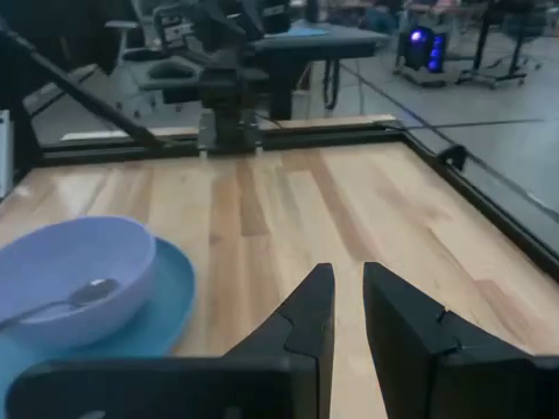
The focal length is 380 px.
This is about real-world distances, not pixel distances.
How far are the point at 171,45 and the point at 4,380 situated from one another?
15.72 inches

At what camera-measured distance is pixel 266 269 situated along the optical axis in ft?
1.507

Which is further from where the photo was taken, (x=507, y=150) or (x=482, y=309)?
(x=507, y=150)

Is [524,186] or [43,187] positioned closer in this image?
[43,187]

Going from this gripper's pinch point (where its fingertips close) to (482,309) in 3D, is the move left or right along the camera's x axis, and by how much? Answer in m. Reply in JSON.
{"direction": "right", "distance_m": 0.199}

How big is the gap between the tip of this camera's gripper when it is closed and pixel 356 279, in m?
0.342

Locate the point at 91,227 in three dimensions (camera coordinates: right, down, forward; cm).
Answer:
(-19.9, 1.9, 41.9)

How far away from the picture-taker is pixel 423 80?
439.1 cm

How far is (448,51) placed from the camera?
4548 millimetres

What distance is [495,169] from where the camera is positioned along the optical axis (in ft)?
8.489

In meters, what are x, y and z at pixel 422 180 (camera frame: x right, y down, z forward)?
(0.251, -0.050, 0.644)

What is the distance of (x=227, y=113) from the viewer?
73.2 cm

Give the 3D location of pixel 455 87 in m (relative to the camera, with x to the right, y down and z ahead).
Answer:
(2.092, -1.443, 4.305)

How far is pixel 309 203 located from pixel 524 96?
14.790 ft

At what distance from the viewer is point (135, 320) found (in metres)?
0.386

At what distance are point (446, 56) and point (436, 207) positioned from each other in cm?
474.4

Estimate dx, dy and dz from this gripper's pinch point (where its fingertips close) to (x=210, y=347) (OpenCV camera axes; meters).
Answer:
(-0.085, 0.113, 0.258)

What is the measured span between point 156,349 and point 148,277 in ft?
0.217

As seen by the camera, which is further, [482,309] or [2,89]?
[2,89]

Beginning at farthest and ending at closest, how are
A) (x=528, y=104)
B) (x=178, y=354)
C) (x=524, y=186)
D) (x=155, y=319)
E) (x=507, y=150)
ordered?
(x=528, y=104) > (x=507, y=150) > (x=524, y=186) > (x=155, y=319) > (x=178, y=354)

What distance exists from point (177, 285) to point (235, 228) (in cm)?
13.7

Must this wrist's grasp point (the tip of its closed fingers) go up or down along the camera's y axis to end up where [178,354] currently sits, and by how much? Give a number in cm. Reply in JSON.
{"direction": "down", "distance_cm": 11.6}

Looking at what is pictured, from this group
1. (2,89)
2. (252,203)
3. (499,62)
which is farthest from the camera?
(499,62)

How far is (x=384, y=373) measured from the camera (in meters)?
0.084

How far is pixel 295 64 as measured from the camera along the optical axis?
1.127m

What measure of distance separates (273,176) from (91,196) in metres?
0.295

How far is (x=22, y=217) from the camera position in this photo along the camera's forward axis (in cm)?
57.9
